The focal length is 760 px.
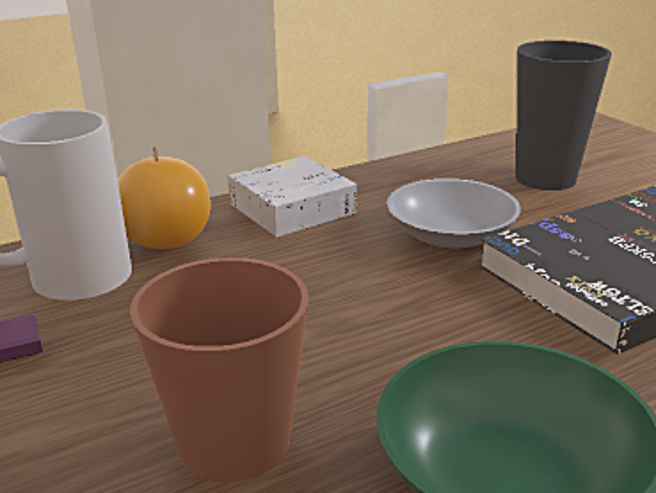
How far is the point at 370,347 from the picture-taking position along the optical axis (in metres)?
0.448

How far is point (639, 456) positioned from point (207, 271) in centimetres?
21.7

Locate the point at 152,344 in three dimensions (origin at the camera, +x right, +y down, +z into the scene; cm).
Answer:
(-7.3, 4.1, 31.4)

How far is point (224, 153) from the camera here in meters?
2.125

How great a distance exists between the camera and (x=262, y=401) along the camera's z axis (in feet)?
1.077

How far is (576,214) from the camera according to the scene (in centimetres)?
55.8

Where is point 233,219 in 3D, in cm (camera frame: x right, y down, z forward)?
(-7.5, -2.1, 60.7)

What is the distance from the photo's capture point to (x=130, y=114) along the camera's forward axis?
1949 mm

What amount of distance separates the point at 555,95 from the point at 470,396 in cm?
31.0

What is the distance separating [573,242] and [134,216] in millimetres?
301

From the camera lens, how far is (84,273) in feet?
1.624

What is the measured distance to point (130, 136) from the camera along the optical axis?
6.465ft

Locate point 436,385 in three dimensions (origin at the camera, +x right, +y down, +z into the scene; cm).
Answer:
(5.5, 7.1, 38.6)

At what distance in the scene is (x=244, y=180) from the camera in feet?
2.000

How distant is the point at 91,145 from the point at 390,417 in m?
0.251

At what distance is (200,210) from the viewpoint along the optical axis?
54.3cm
